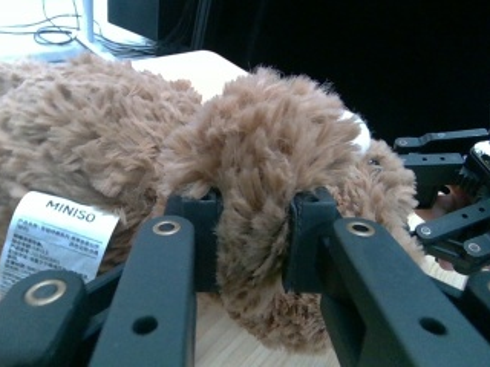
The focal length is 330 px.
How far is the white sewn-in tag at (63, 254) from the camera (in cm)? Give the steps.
Physical size ≈ 3.3 cm
Edges: (7, 238), (98, 265)
Size in pixels = √((98 − 7)² + (265 − 238)²) = 95 px
Depth = focal length × physical size ÷ size in pixels = 330 × 3.3 ÷ 95 = 11.5 cm
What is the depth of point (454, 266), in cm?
17.8
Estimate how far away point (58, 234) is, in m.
0.113
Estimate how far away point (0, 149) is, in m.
0.122
